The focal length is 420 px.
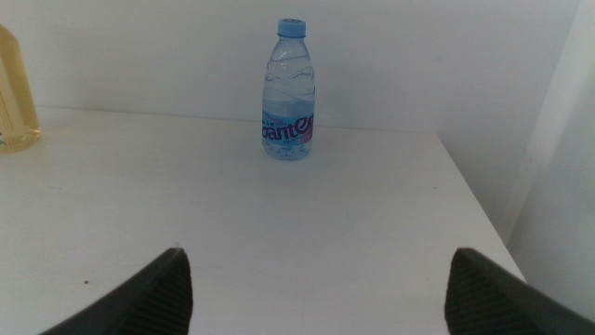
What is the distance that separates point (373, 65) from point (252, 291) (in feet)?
1.284

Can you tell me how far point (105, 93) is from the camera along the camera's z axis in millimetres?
627

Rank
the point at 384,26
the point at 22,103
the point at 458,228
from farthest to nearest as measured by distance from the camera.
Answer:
the point at 384,26 → the point at 22,103 → the point at 458,228

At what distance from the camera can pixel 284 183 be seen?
48.9 cm

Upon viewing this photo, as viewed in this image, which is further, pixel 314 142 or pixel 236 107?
pixel 236 107

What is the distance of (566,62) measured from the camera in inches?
22.80

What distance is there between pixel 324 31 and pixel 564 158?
370mm

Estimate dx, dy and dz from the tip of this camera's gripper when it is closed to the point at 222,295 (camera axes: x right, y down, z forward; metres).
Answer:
(-0.061, 0.067, 0.211)

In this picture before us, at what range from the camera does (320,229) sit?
0.416m

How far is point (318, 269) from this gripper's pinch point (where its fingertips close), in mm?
252

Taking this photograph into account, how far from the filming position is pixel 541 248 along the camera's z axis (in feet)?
2.015

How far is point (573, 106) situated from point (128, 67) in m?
0.614

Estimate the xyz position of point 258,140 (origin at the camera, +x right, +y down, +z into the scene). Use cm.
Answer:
(-4.5, -4.0, 58.8)

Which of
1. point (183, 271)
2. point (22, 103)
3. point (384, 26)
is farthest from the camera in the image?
point (384, 26)

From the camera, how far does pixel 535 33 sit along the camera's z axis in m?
0.576

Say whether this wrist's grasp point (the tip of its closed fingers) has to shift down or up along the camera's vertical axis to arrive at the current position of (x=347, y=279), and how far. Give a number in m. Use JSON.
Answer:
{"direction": "down", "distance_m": 0.061}

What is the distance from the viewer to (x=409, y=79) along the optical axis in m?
0.611

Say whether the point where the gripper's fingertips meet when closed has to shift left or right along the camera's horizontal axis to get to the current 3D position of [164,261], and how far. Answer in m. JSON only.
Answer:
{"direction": "left", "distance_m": 0.039}

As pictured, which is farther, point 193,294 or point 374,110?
point 374,110

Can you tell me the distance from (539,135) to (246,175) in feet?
1.475

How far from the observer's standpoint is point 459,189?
0.507m

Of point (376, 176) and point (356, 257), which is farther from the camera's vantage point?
point (376, 176)

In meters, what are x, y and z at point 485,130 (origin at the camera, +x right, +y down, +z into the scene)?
(0.299, -0.060, 0.649)

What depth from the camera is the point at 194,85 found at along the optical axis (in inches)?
24.34

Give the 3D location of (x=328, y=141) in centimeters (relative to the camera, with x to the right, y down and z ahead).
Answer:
(5.4, -4.0, 60.2)

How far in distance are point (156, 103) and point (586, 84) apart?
0.587 metres

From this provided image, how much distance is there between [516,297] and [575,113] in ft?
1.902
